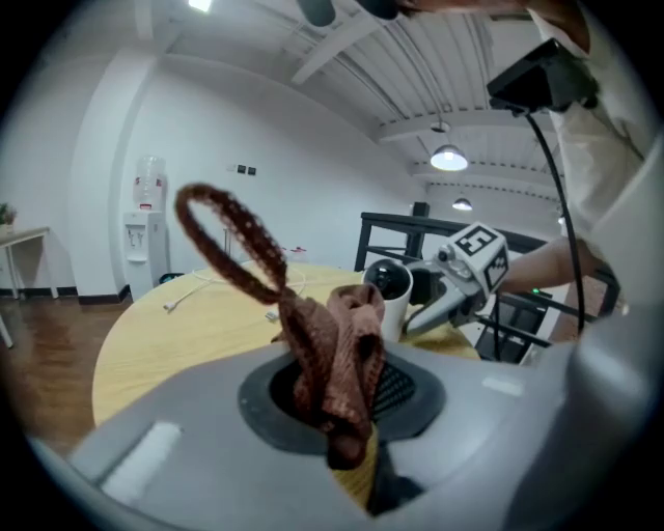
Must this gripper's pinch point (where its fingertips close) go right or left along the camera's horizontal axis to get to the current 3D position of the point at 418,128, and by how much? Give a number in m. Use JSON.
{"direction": "right", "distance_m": 1.315}

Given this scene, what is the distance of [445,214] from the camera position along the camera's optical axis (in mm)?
4406

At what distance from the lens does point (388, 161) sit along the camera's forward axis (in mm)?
2918

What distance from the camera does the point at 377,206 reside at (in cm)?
302.4

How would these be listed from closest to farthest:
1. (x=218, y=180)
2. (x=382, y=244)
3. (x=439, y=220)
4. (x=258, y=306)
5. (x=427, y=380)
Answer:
(x=427, y=380), (x=258, y=306), (x=439, y=220), (x=218, y=180), (x=382, y=244)

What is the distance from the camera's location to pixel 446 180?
4.037 m

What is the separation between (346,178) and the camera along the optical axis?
232.6cm

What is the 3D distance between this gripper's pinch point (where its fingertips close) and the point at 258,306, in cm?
18.9

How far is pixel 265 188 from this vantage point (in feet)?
5.273

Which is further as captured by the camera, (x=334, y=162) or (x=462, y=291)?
(x=334, y=162)

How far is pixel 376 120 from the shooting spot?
2222 mm

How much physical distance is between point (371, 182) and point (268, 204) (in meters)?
1.994

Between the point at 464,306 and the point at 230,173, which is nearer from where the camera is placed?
the point at 464,306

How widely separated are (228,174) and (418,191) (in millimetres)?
4872

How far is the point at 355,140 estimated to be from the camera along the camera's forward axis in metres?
2.221

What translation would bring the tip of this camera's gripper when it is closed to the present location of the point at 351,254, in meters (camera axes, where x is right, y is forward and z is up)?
(0.286, 2.741, 0.159)

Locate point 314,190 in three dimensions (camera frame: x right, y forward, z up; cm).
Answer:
(-27.5, 203.1, 95.6)

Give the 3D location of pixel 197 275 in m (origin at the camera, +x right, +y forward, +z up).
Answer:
(-0.308, 0.287, -0.034)

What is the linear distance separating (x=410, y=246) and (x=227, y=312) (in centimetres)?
171.6

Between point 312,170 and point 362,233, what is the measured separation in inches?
57.60

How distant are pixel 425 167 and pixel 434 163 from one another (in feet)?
7.869

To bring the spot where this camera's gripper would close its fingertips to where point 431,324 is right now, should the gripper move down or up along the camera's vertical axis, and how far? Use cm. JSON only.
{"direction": "down", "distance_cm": 2.5}

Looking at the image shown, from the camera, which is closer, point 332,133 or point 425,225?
point 425,225

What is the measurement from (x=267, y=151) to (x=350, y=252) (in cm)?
200.1

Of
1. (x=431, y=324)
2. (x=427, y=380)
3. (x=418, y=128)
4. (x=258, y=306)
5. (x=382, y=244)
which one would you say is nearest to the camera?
(x=427, y=380)

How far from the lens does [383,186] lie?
300.9 centimetres

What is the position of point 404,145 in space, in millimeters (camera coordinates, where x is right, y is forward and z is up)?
(1531, 2880, 2552)
